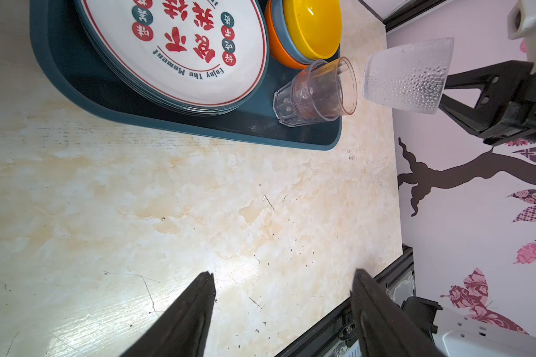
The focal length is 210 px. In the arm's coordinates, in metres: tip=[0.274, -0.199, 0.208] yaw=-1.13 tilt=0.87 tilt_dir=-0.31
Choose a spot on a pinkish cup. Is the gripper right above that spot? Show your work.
Pinkish cup: at (318, 91)
Spot straight below the gripper: (172, 229)
Gap right in the image: about 0.147 m
Gap up in the image: about 0.166 m
Image right, in the arm's axes = (cos(yaw), sin(yaw)) = (cos(-1.13), sin(-1.13)) = (0.427, -0.904)
Image up, in the arm's axes = (-sin(yaw), cos(yaw)) = (0.904, 0.427)
Move = gap right * image right + gap up * image up = 0.147 * (0.427, -0.904) + 0.166 * (0.904, 0.427) = (0.213, -0.062) m
New position = tip + move = (0.274, -0.199) + (0.213, -0.062) = (0.487, -0.261) m
Distance to move = sqrt(0.213^2 + (-0.062)^2) = 0.222 m
Lined up (within 0.02 m)? 0.222 >= 0.02, so no
